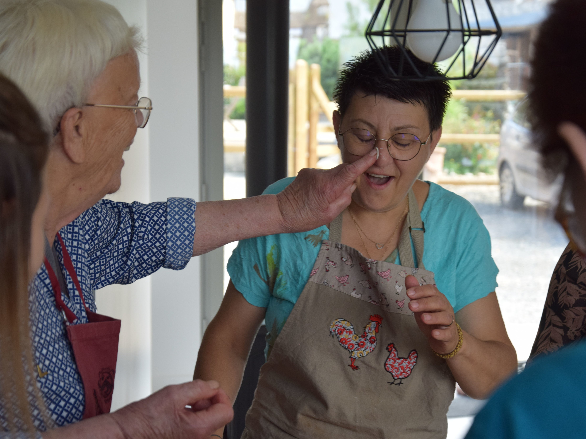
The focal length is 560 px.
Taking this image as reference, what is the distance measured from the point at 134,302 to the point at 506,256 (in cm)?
238

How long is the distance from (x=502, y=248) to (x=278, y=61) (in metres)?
2.08

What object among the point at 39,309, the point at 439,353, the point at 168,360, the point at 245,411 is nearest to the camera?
the point at 39,309

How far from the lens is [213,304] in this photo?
3126 millimetres

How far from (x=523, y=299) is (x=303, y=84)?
2080 millimetres

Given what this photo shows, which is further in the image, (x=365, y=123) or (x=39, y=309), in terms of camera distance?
(x=365, y=123)

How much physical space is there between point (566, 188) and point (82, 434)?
837mm

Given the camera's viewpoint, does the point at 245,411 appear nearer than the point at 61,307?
No

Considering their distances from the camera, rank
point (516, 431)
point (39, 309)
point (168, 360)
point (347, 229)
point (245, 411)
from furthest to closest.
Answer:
1. point (168, 360)
2. point (245, 411)
3. point (347, 229)
4. point (39, 309)
5. point (516, 431)

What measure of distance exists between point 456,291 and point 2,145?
1164 mm

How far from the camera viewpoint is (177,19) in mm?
2703

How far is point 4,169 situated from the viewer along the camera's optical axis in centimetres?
69

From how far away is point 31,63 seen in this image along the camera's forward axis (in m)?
1.04

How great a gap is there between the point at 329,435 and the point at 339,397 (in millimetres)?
96

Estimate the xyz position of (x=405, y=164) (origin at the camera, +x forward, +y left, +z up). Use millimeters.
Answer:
(1482, -296, 144)

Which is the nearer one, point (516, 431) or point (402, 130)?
point (516, 431)

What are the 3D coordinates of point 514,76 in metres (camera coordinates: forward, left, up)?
(3.24, -1.28, 0.82)

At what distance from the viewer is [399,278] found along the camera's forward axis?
145 centimetres

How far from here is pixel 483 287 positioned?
4.85 feet

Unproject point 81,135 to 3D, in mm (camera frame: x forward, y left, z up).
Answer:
(1151, 437, 173)

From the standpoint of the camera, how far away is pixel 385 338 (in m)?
1.43

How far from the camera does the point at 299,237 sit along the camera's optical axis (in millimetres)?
1541

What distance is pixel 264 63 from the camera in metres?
2.41
